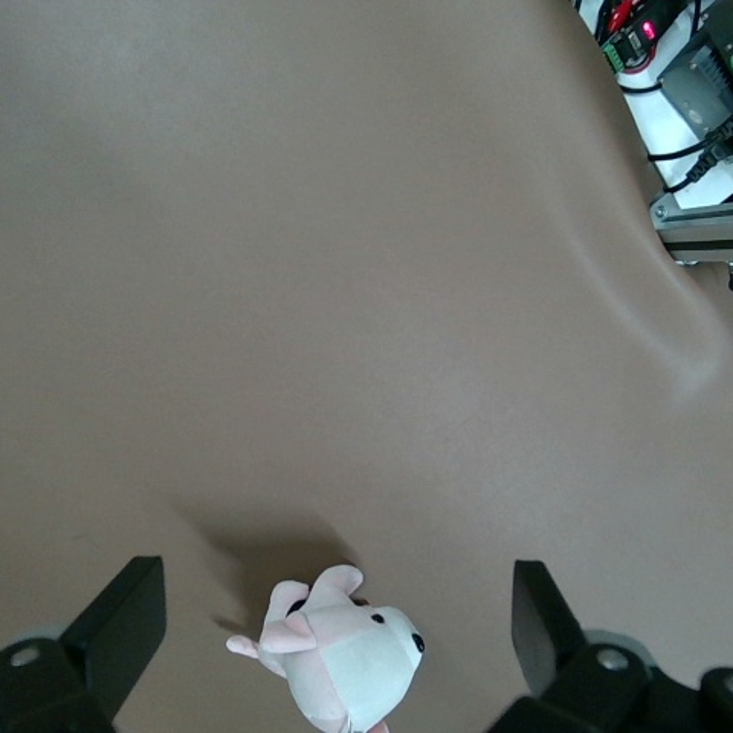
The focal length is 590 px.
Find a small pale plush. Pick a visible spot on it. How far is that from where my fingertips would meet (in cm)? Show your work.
Where the fingertips would meet: pixel (339, 596), depth ≈ 16.4 cm
Small pale plush: pixel (347, 657), depth ≈ 42.9 cm
Forward = object depth - fingertip depth = 42.9 - 16.4 = 26.5 cm
Right of the fingertips ≈ -1.1 cm
Down from the fingertips ≈ 14.5 cm
Distance = √(forward² + right² + down²) = √(26.5² + (-1.1)² + 14.5²) = 30.2 cm
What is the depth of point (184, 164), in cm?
48.7
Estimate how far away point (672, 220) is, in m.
0.569
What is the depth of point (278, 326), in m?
0.549
